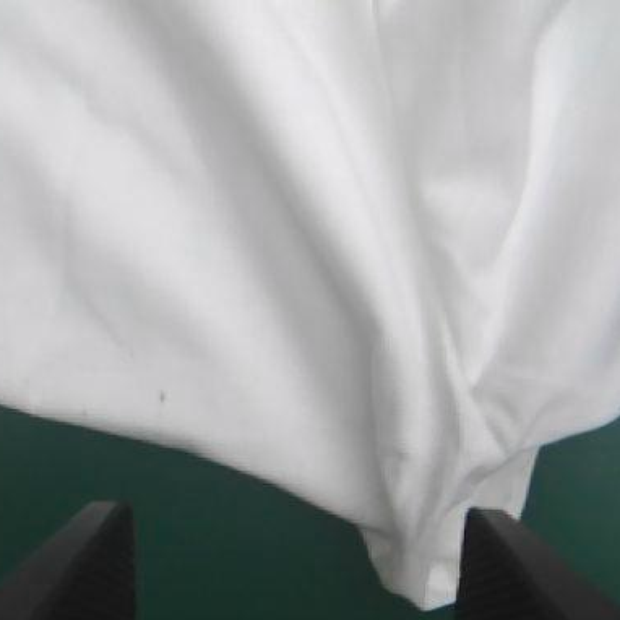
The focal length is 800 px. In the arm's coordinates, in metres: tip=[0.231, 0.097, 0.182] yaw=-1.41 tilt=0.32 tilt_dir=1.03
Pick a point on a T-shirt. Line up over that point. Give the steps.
T-shirt: pixel (257, 211)
Where the gripper would land: (372, 433)
Offset right in the picture ≈ -0.035 m
Offset up in the picture ≈ 0.054 m
Picture right, in the arm's axes = (cos(yaw), sin(yaw)) = (cos(-1.41), sin(-1.41)) = (0.160, -0.987)
Picture up, in the arm's axes = (-sin(yaw), cos(yaw)) = (0.987, 0.160)
Move = offset right × picture right + offset up × picture up = -0.035 × (0.160, -0.987) + 0.054 × (0.987, 0.160) = (0.048, 0.043) m
New position = tip + move = (0.231, 0.097) + (0.048, 0.043) = (0.279, 0.140) m
Distance to move = √(0.048² + 0.043²) = 0.064 m
Lined up before moving (within 0.02 m)? 0.064 ≥ 0.02, so no
